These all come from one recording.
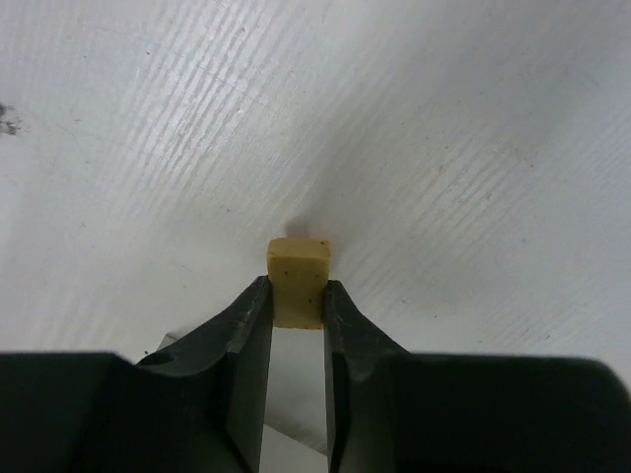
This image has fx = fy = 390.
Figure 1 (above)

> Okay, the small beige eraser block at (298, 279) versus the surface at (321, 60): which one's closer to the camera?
the surface at (321, 60)
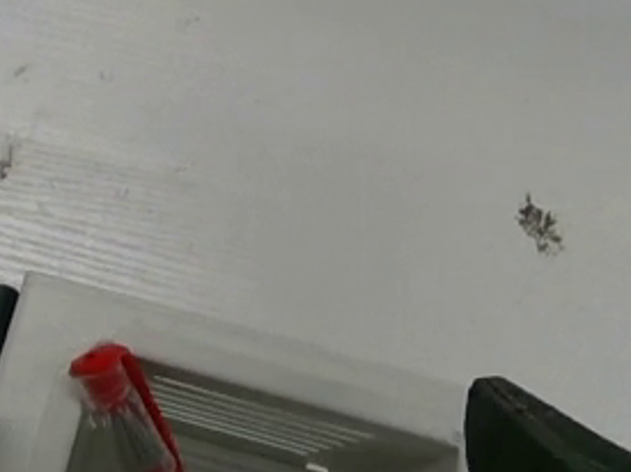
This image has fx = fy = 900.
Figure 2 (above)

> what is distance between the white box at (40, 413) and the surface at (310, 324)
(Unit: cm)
roughly 16 cm
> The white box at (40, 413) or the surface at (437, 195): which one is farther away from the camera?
the surface at (437, 195)
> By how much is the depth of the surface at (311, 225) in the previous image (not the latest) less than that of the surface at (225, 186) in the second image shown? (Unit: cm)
18 cm
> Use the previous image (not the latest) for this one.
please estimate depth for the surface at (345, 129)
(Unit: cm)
roughly 12 cm
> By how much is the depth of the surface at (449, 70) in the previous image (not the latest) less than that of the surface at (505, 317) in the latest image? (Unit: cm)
22 cm
